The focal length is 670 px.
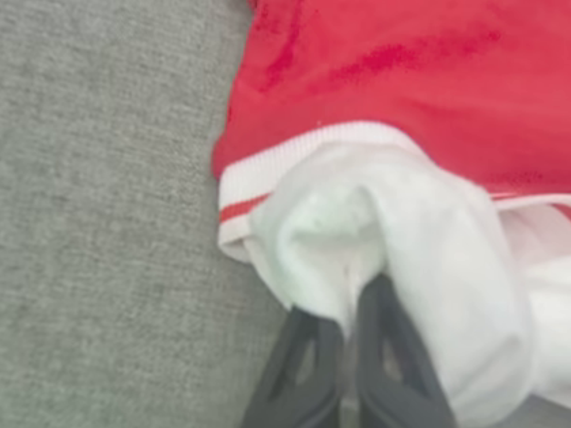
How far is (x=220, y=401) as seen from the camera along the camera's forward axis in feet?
0.411

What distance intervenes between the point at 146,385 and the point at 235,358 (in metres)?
0.017

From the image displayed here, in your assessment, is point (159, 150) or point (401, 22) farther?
point (401, 22)

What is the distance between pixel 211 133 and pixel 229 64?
20 millimetres

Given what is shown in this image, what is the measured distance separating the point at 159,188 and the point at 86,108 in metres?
0.023

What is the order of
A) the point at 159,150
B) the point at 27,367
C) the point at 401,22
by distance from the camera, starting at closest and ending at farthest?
the point at 27,367 → the point at 159,150 → the point at 401,22

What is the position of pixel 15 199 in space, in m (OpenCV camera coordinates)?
(-0.051, -0.003, 0.134)

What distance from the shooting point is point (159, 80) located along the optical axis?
0.503 feet

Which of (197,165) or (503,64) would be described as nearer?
(197,165)

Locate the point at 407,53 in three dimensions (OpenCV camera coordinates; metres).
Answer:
(0.030, -0.039, 0.161)

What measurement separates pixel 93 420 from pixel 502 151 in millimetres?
104

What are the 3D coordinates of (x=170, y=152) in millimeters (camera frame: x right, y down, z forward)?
(-24, -13, 145)

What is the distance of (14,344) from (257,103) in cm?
6.9

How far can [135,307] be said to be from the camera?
12.9 centimetres

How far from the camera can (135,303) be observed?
0.425 ft

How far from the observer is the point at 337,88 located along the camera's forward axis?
15.0 cm

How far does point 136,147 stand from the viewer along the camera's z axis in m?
0.144

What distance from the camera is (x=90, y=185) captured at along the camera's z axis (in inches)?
5.44

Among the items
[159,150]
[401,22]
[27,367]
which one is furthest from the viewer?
[401,22]

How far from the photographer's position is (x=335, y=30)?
0.528ft

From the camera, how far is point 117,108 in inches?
5.81

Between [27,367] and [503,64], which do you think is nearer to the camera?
[27,367]

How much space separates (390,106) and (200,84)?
1.69 inches
